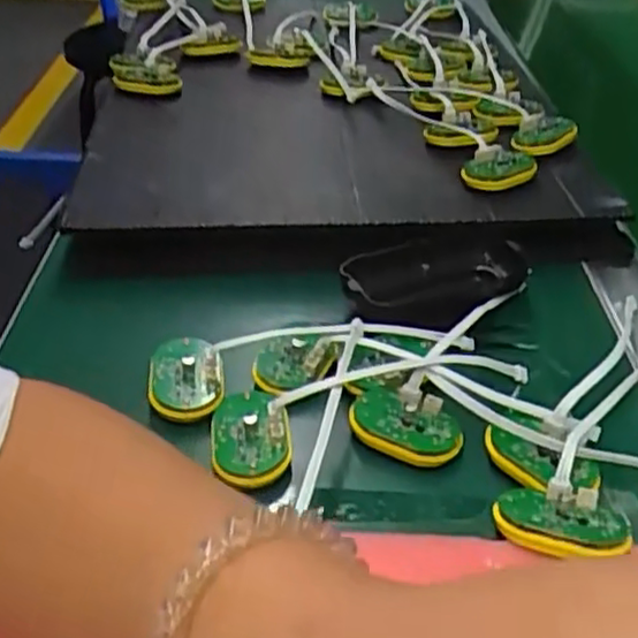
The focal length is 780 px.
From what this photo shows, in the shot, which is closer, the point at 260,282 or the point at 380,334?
the point at 380,334

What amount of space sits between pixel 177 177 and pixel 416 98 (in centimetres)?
20.2

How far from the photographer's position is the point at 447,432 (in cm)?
36.5

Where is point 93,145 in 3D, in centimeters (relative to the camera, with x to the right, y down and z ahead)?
(-16.2, -12.5, 56.5)

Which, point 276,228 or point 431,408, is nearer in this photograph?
point 431,408

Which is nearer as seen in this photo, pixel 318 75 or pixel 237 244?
pixel 237 244

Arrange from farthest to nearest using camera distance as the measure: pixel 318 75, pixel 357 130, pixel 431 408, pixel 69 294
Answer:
1. pixel 318 75
2. pixel 357 130
3. pixel 69 294
4. pixel 431 408

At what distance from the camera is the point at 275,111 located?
0.646 metres

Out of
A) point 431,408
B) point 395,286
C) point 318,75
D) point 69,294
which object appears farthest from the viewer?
point 318,75

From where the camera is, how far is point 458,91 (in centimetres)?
57.9

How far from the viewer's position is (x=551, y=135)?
1.742 feet

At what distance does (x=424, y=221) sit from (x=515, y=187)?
7.3 cm

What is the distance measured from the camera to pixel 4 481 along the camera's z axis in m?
0.240

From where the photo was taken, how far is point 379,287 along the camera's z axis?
447mm

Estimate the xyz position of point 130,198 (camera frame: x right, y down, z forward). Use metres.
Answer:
(-0.138, -0.088, 0.573)

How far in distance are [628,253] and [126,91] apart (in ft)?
1.342

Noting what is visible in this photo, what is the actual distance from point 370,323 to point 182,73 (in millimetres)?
391

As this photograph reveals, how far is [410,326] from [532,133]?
210 millimetres

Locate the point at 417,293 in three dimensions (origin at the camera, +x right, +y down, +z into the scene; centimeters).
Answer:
(5.7, -1.5, 44.9)

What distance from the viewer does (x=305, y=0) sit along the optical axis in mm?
1038

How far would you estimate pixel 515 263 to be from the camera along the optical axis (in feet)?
1.522

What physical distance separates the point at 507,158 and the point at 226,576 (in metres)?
0.401

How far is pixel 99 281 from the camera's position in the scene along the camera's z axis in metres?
0.499
